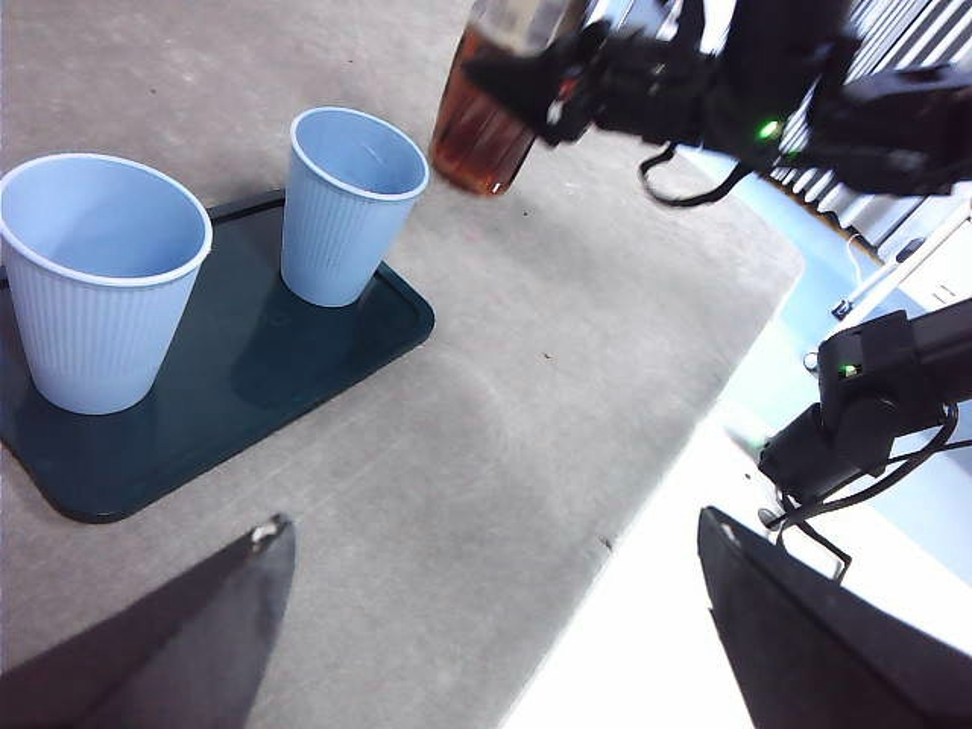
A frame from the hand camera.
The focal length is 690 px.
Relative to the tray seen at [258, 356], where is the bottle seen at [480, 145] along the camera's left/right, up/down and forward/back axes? right by 13.1cm, up by 17.4cm and forward by 14.3cm
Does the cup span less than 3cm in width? nope
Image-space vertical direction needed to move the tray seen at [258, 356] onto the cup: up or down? up
